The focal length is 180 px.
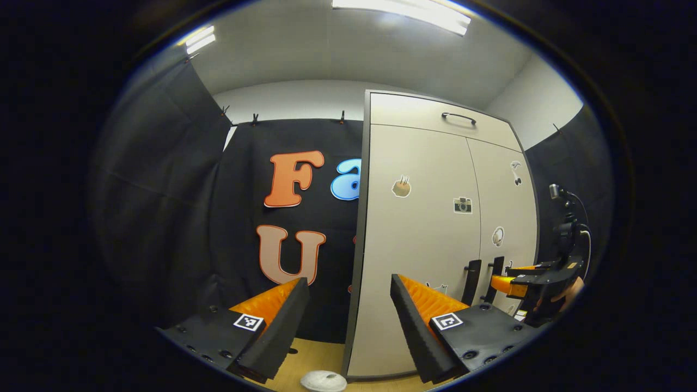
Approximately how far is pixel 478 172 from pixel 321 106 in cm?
169.6

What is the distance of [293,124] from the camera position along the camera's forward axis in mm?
886

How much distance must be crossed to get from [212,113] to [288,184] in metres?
0.629

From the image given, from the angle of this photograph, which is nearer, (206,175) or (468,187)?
(468,187)

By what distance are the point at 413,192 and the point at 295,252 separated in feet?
1.947

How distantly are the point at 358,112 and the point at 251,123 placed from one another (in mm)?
1066

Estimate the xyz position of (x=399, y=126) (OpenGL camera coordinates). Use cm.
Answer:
(12.6, 19.8, -37.5)

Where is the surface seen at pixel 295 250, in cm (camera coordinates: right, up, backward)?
(-22.7, -25.7, -71.0)

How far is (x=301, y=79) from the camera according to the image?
169.6 centimetres

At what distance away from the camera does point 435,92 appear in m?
1.637

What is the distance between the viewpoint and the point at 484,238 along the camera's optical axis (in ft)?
0.924

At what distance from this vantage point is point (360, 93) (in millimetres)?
1616

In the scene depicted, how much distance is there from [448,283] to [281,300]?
1.058 ft

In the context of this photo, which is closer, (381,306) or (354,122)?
(381,306)

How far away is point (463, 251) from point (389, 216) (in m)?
0.181

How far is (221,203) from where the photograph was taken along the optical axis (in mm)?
675

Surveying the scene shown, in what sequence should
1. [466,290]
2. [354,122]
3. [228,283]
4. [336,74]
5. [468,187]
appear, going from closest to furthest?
1. [466,290]
2. [468,187]
3. [228,283]
4. [354,122]
5. [336,74]

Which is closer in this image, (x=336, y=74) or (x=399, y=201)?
(x=399, y=201)

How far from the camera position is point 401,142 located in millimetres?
362

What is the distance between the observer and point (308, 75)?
5.317 ft

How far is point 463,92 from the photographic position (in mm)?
1448

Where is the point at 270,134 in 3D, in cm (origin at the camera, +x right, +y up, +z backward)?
(-44.1, 41.7, -86.2)

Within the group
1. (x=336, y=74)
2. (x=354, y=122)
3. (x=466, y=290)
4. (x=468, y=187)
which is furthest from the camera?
(x=336, y=74)
